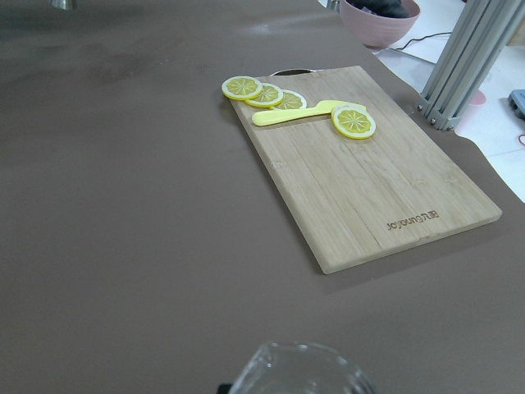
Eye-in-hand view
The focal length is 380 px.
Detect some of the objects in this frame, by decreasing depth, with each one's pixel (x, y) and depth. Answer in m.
pink bowl: [372, 30], 0.877 m
lemon slice: [291, 99], 0.536 m
lemon slice: [243, 88], 0.536 m
lemon slice: [271, 95], 0.532 m
lemon slice: [350, 120], 0.514 m
yellow knife: [261, 118], 0.494 m
aluminum profile post: [484, 27], 0.464 m
wooden cutting board: [353, 202], 0.427 m

